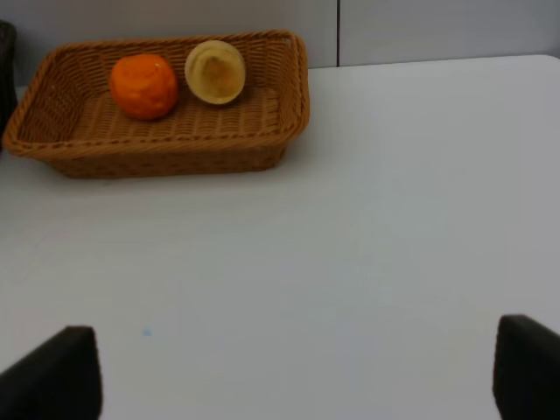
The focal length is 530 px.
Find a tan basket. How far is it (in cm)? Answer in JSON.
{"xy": [66, 124], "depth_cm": 58.0}
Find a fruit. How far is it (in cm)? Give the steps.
Location: (144, 91)
Endpoints: (110, 87), (177, 87)
Span in pixels = 177 - 110 = 67 px
Physical span: about 6.8 cm
Distance from the camera = focal length * physical span / span in pixels = 530 * 6.8 / 67 = 53.8 cm
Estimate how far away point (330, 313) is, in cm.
41.4
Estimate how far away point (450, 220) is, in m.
0.47
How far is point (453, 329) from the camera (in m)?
0.40
